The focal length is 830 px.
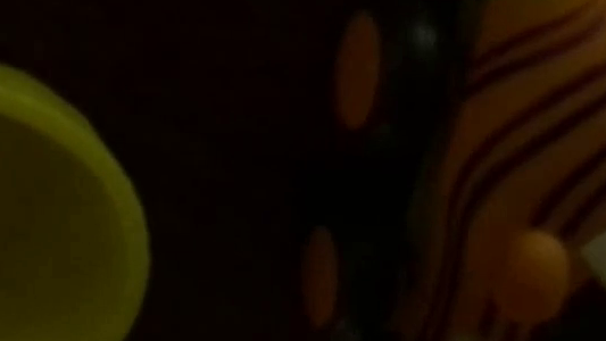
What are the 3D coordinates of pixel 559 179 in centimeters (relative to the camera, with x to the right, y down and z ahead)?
(4.0, 0.1, 12.8)

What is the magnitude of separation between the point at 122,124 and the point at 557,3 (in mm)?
80

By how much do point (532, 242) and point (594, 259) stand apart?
0.01 meters

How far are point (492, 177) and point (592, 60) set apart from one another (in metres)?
0.02

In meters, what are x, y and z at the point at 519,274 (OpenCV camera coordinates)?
(0.034, 0.016, 0.127)

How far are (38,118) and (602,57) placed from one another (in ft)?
0.27

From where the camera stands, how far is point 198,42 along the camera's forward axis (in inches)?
6.08

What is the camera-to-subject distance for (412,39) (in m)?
0.14

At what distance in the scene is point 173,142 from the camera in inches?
6.37

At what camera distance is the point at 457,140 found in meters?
0.13

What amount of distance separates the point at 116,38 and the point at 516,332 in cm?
8.5

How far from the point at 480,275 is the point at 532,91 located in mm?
30

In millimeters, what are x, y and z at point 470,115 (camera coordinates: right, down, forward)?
(27, -9, 133)

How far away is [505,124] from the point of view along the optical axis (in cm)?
13.0

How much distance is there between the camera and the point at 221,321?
183 millimetres

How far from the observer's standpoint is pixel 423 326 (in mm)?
140

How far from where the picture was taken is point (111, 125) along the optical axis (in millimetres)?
157

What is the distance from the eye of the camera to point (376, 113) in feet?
0.47
